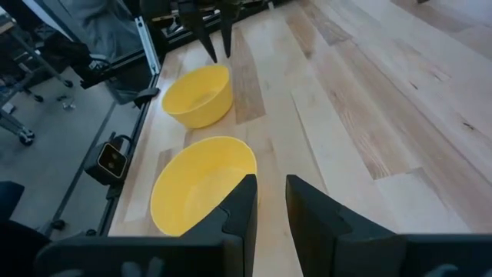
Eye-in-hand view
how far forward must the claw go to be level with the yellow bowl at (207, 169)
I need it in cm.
About 18.2 cm, forward only.
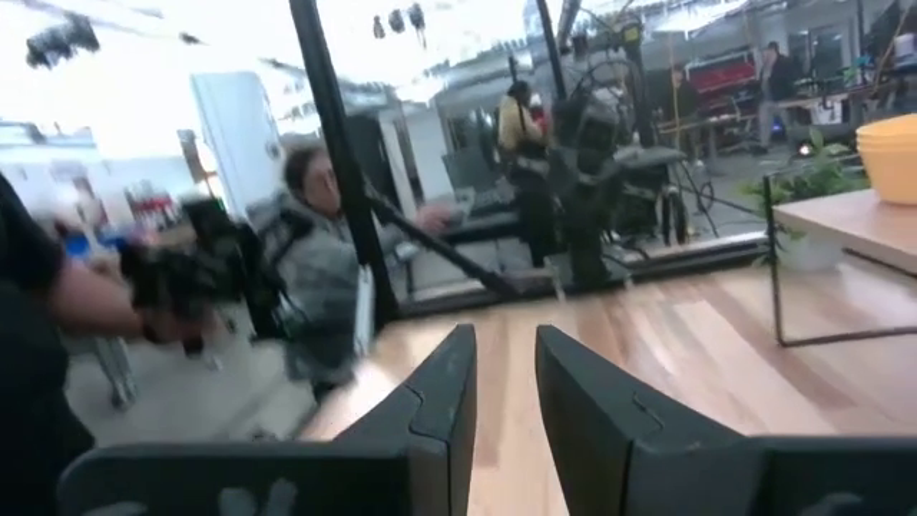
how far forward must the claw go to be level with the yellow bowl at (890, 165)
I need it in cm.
About 25.7 cm, forward only.
